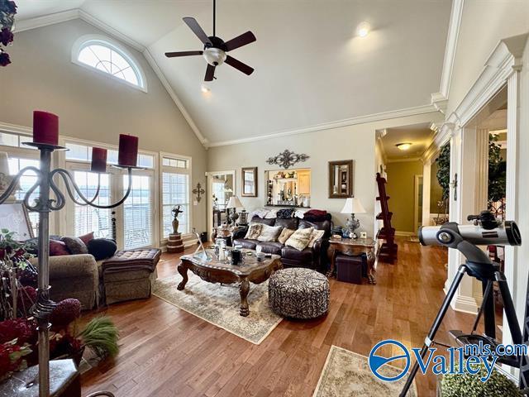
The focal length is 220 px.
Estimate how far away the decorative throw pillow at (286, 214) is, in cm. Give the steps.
Edge pixels: (276, 214), (294, 213)
Actual size: about 39.9 cm
Size in pixels = sqrt((294 - 276)^2 + (214 - 213)^2) = 18 px
Distance from the camera = focal length * actual size / size in pixels = 220 * 39.9 / 18 = 487.7 cm
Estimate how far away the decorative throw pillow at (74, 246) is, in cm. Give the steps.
Edge pixels: (61, 238), (88, 253)
Actual size: about 38.9 cm
Size in pixels = sqrt((88 - 61)^2 + (253 - 238)^2) = 31 px
Distance from the camera = focal length * actual size / size in pixels = 220 * 38.9 / 31 = 276.1 cm
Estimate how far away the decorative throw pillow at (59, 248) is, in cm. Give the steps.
Edge pixels: (49, 253), (69, 253)
Actual size: about 24.7 cm
Size in pixels = 69 - 49 = 20 px
Distance from the camera = focal length * actual size / size in pixels = 220 * 24.7 / 20 = 271.7 cm
